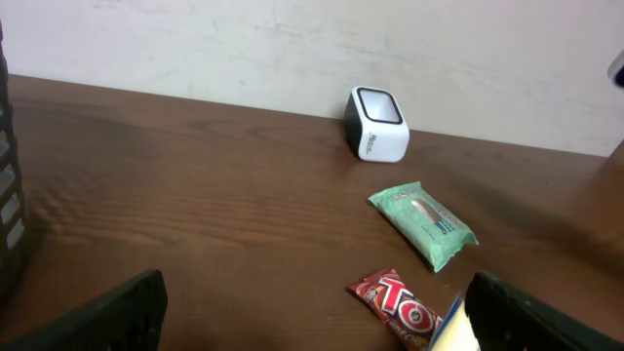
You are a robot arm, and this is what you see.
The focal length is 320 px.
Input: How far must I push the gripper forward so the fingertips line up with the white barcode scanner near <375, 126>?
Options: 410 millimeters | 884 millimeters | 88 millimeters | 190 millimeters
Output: 410 millimeters
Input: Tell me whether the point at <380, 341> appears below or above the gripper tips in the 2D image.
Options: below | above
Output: below
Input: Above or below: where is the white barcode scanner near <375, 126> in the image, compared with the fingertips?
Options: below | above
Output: above
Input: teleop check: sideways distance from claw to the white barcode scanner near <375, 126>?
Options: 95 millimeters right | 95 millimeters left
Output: 95 millimeters right
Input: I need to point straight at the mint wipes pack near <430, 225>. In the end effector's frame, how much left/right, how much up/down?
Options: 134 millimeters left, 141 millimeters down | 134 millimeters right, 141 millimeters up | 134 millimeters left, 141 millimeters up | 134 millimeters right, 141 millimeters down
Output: 134 millimeters right, 141 millimeters down
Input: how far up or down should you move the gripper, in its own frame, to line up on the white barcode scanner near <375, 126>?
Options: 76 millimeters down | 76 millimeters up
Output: 76 millimeters down
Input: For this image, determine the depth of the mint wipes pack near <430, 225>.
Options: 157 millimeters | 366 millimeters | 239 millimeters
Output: 366 millimeters
